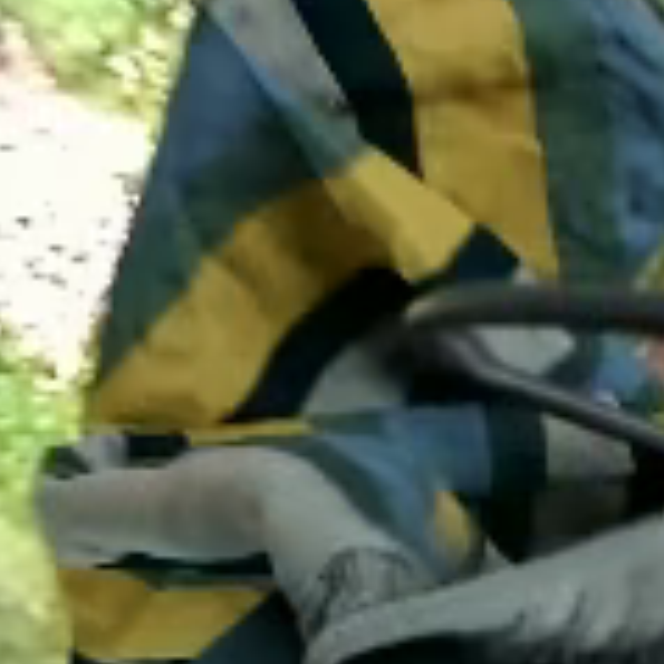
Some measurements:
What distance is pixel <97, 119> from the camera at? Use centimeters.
Approx. 29.1 cm
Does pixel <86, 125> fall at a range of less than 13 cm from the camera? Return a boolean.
False
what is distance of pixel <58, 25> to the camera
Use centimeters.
Approx. 28.6 cm
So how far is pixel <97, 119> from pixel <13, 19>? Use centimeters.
Approx. 2.7 cm
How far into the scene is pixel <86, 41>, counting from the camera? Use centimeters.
Approx. 28.9 cm
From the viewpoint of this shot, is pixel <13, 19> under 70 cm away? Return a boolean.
True
